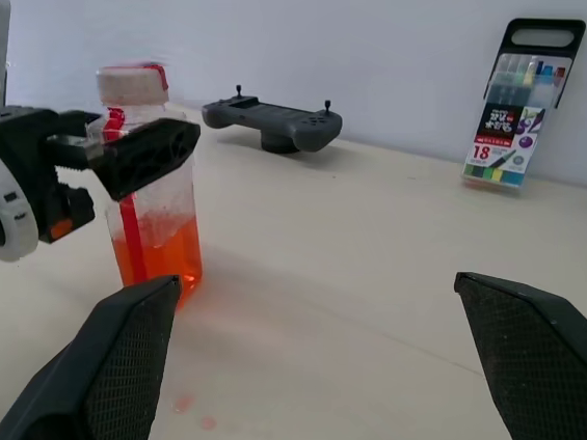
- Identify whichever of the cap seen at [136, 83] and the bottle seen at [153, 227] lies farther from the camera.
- The bottle is farther.
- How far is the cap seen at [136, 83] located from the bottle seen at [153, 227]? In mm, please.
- The distance is about 83 mm.
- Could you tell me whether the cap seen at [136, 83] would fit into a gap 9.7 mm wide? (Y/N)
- N
